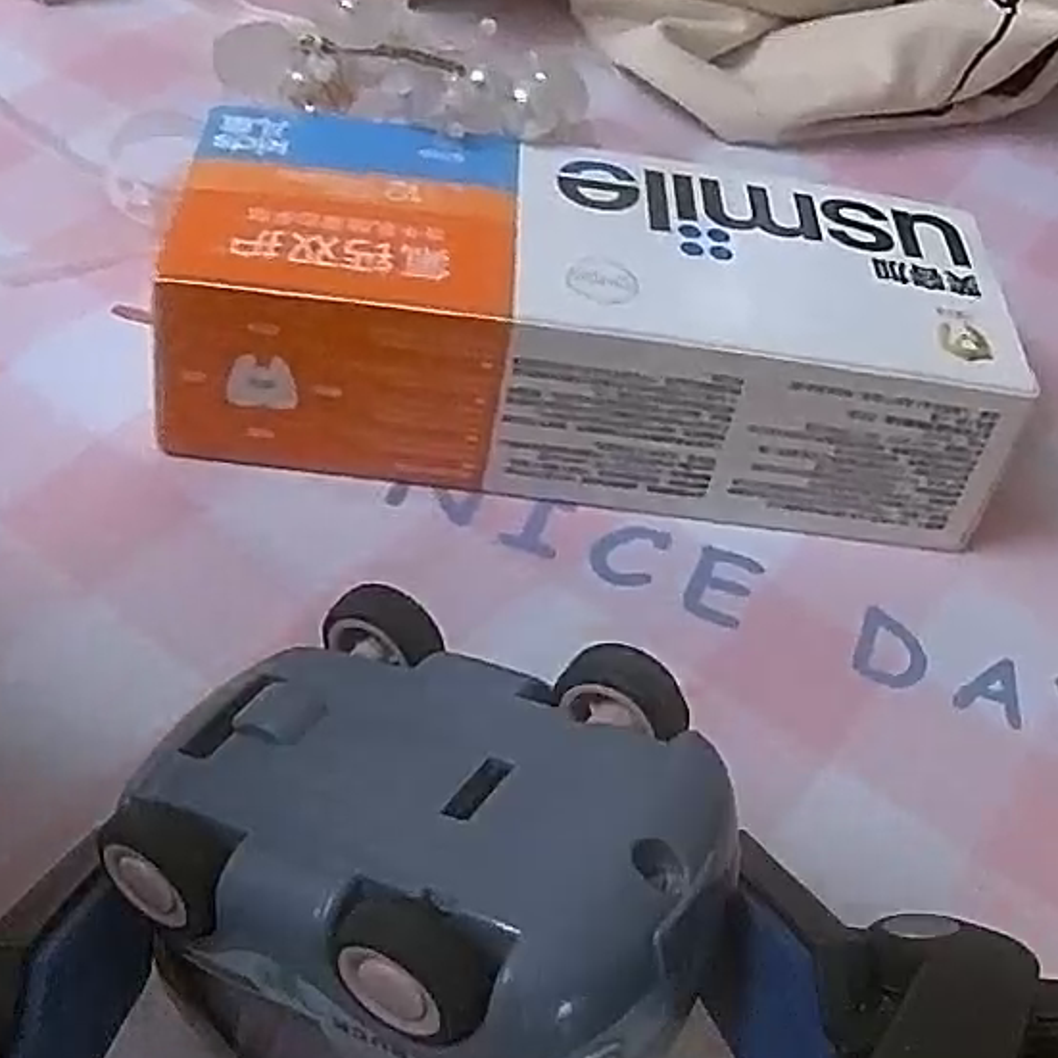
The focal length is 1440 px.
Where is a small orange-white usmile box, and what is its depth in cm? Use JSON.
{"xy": [388, 302], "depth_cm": 21.8}
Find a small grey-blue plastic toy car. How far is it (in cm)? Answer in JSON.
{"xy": [442, 857], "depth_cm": 11.0}
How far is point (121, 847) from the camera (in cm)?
11.9
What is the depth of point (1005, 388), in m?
0.219
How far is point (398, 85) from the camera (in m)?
0.247
